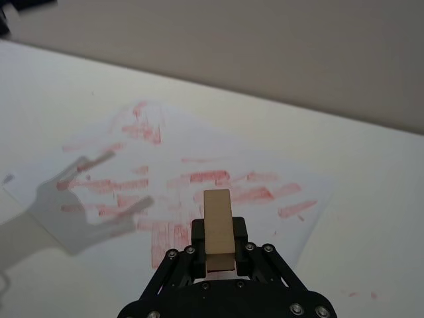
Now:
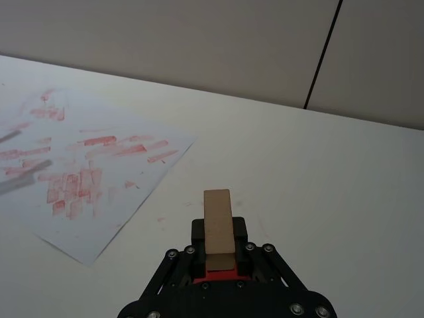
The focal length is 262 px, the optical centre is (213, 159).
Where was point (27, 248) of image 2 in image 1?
out of view
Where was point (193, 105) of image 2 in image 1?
[318, 134]
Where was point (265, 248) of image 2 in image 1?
on the gripper
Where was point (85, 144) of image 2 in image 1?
[191, 179]
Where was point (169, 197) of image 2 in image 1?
[322, 280]
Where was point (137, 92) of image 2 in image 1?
[243, 111]
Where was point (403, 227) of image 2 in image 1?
out of view
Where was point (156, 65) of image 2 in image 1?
[265, 79]
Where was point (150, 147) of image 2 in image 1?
[277, 192]
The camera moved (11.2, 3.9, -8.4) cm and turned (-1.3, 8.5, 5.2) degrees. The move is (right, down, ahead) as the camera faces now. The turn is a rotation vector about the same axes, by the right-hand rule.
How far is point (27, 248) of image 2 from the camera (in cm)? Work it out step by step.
Match in image 1: out of view, so can't triangulate
Estimated depth ≈ 24.8 cm
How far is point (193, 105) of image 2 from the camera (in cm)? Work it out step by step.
Match in image 1: (318, 134)
Lens distortion: small
Corrected for the turn = (318, 134) rotated by (1.3, -8.5, -5.2) degrees = (273, 122)
Shift in x = 273 - 193 = 80 px
Pixels from centre = 273 - 213 = 60 px
Depth = (focal length · move right - pixels from centre · move ahead) / shift = (262 · 11.2 - 60 · (-8.4)) / 80 = (2934.4 - (-504)) / 80 = 3438.4 / 80 = 43.0 cm
